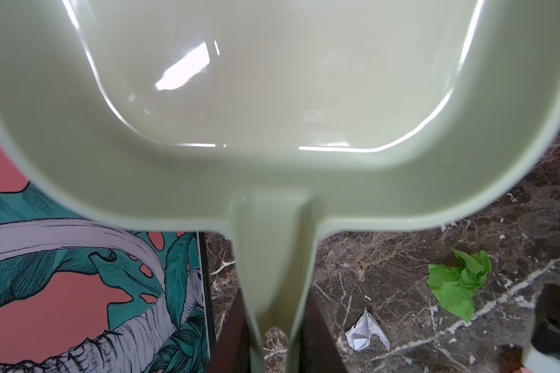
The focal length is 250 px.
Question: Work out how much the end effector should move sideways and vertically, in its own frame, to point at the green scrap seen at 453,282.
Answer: right 0.236 meters, down 0.194 meters

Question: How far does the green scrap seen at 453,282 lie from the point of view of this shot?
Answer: 0.324 meters

